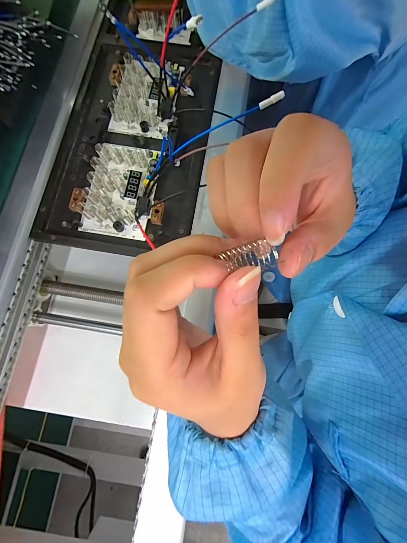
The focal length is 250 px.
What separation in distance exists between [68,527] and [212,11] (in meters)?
0.928

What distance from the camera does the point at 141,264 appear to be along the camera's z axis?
10.5 centimetres

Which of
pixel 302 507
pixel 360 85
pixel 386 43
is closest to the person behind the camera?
pixel 302 507

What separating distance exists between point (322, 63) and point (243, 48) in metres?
0.099

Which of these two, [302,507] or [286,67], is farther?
[286,67]

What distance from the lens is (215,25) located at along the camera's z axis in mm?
311

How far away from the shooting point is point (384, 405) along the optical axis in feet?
0.572

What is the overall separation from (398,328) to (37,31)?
51.1cm

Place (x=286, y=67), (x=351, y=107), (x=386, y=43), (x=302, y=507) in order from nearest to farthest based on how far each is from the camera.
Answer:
(x=302, y=507), (x=286, y=67), (x=386, y=43), (x=351, y=107)

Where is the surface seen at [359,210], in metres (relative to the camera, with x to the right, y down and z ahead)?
(0.119, -0.047, 0.188)

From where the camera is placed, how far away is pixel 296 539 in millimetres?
202

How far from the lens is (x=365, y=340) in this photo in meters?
0.174

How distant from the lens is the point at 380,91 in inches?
15.54

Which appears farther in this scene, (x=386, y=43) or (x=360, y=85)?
(x=360, y=85)

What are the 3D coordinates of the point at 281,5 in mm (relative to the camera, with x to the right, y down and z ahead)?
(81, -276, 248)

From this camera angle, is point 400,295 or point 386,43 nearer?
point 400,295

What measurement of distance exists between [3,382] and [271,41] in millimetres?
536

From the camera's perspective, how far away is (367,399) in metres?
0.185

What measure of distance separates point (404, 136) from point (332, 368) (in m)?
0.222

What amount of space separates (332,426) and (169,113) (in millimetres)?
428

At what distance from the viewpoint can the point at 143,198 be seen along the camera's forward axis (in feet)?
1.092

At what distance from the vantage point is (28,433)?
0.697 m

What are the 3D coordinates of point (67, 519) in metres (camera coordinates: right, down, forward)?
(-0.290, 0.525, 0.546)
